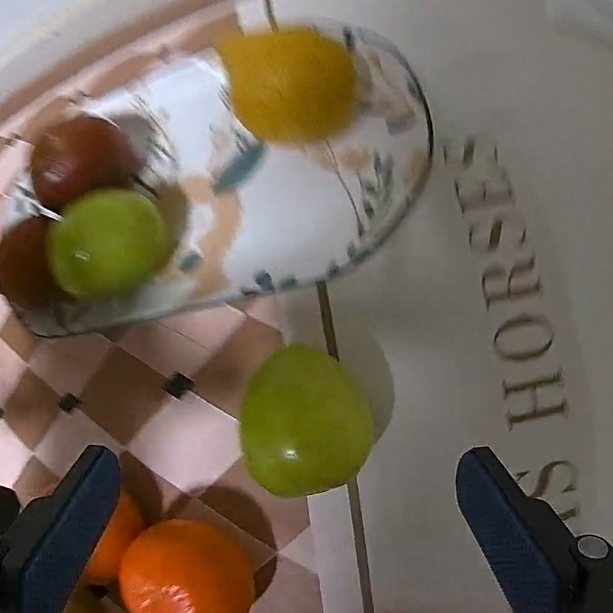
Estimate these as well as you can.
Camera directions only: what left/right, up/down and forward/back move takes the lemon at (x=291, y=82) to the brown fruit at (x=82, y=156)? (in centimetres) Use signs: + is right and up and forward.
-11.0, -1.4, 3.8
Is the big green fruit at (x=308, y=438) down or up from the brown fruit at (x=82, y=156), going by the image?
down
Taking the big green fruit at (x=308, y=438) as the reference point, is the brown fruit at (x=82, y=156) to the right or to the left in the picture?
left
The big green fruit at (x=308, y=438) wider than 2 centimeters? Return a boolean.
true
